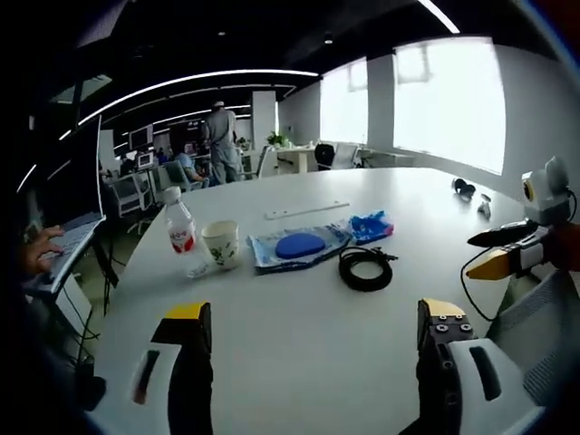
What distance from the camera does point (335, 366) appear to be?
0.18 metres

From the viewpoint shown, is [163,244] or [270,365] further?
[163,244]

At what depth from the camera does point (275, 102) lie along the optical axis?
5.11 meters

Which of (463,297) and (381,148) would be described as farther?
(381,148)

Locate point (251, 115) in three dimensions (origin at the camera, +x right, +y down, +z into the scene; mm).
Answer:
(-1703, -3230, 4938)

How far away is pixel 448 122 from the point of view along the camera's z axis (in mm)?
1756

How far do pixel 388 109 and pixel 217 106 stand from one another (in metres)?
2.60

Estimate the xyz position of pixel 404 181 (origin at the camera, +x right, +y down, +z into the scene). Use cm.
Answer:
(57.4, -24.7, 102.5)

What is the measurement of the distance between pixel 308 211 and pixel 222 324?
1.468ft

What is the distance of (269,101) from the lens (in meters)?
4.96

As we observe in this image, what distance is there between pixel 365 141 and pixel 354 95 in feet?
3.38

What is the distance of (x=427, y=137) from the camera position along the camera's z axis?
2.14m

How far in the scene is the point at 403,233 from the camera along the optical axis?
0.48 m

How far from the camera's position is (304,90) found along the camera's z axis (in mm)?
4654

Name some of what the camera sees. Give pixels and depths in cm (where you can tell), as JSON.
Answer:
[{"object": "blue packet", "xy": [370, 227], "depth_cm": 48.8}, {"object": "paper cup", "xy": [220, 243], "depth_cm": 32.0}, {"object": "water bottle", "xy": [178, 227]}, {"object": "white round table", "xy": [308, 335], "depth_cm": 23.0}, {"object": "small clear wrapper", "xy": [195, 268]}, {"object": "coiled black cable", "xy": [363, 268]}]

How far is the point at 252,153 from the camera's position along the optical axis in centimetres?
298.1

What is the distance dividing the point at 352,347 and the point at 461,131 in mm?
2693

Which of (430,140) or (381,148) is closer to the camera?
(430,140)
